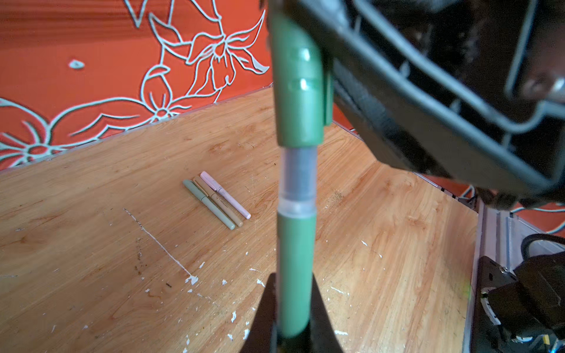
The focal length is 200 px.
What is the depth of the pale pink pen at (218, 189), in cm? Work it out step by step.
Real size ≈ 13.5 cm
Opposite edges: (201, 173), (249, 218)
Size in pixels = √((249 − 201)² + (218 − 173)²) = 66 px
Depth = focal length × real size ÷ size in pixels = 200 × 13.5 ÷ 66 = 40.9 cm
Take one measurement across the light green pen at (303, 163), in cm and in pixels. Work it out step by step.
Real size ≈ 8.2 cm
Opposite edges: (300, 27), (308, 323)
Size in pixels = √((308 − 300)² + (323 − 27)²) = 296 px
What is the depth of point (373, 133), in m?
0.073
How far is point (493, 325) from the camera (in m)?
0.315
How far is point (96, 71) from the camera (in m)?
0.389
